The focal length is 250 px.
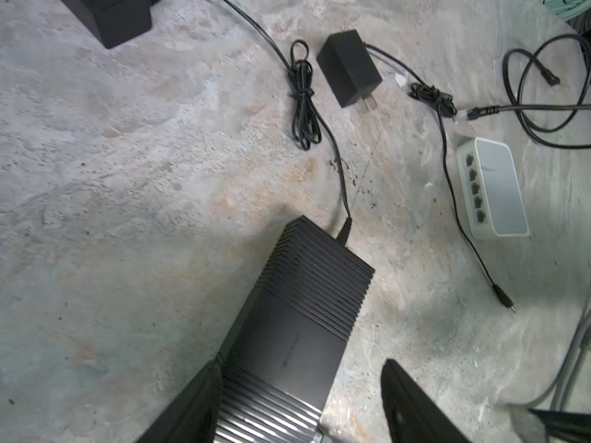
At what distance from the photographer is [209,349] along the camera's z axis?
0.15 meters

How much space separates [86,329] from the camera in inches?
5.09

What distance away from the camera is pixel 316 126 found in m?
0.20

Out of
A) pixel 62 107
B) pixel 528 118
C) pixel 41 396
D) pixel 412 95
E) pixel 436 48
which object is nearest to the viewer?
pixel 41 396

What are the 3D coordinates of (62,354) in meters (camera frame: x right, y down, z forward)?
(-0.115, 0.062, 0.124)

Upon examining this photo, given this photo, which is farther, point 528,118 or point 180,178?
point 528,118

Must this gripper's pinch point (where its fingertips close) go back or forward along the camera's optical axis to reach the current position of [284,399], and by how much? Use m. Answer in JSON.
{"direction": "forward", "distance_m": 0.042}

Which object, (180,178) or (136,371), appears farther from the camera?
(180,178)

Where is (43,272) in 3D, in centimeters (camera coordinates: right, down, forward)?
(-12.7, 2.4, 12.8)

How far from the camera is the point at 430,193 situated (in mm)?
254

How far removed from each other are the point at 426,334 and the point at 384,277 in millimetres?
63

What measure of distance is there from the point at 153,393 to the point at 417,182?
262 millimetres

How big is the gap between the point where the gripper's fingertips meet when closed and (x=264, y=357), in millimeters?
48

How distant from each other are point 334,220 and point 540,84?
49.4cm

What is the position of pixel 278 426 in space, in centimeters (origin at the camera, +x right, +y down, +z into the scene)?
(-0.9, 10.3, 13.1)

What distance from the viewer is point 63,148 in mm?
142

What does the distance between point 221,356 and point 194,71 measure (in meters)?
0.18

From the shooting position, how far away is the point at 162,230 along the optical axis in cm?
15.2

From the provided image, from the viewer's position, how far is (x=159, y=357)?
0.454 ft

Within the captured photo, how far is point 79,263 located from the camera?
134mm

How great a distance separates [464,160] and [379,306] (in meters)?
0.19

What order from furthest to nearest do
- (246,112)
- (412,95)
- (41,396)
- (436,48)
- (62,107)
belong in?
(436,48)
(412,95)
(246,112)
(62,107)
(41,396)

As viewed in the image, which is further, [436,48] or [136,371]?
[436,48]

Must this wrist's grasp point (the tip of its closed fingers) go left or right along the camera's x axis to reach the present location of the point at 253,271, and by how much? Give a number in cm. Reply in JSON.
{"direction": "left", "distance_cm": 2.9}

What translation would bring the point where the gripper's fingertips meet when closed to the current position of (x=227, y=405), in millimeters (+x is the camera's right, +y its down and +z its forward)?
(-35, 33, 30)

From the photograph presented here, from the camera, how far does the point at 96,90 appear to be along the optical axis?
15.5cm

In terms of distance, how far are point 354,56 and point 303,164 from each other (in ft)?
0.33
